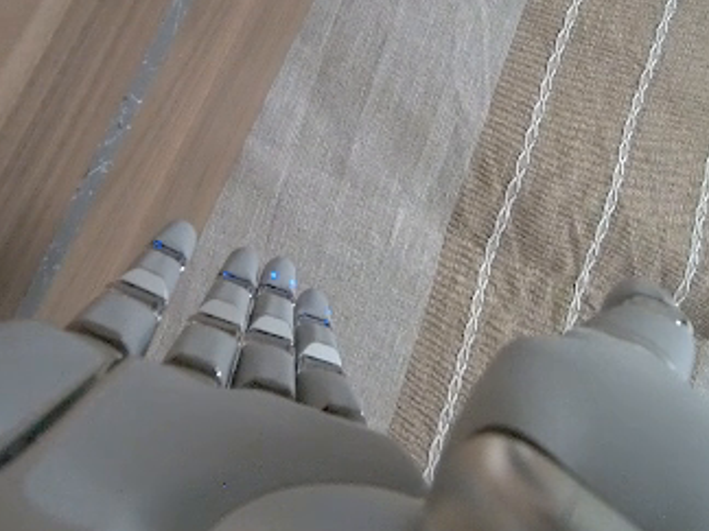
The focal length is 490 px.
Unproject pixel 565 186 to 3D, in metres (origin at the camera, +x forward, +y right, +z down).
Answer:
(0.544, 0.232, -0.080)

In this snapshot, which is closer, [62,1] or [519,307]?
[62,1]

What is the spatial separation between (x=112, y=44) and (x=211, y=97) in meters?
0.144

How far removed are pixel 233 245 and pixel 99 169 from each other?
0.263 meters

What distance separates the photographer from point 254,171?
0.507m

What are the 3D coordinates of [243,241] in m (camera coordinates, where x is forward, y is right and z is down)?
(0.498, -0.114, -0.022)

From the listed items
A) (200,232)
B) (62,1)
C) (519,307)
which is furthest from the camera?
(519,307)

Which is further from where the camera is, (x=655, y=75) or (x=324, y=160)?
(x=655, y=75)

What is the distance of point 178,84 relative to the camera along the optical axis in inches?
11.09

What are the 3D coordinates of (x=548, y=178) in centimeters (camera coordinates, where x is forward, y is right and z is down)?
(54.3, 21.3, -8.9)

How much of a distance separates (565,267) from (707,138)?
0.228 m

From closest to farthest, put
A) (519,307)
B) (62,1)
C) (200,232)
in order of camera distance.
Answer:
(62,1) < (200,232) < (519,307)

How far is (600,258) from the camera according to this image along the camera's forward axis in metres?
0.543

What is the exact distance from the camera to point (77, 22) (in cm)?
17.6

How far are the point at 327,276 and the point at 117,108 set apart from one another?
11.84 inches

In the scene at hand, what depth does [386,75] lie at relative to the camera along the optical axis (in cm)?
53.5

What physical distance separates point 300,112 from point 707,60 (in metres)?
0.482

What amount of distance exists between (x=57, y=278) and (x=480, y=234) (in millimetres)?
410

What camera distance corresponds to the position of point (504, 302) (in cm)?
52.9

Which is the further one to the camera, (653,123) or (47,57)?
(653,123)

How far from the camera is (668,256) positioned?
0.550m

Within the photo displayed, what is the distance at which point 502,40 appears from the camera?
1.823ft

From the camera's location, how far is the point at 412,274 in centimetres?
51.8
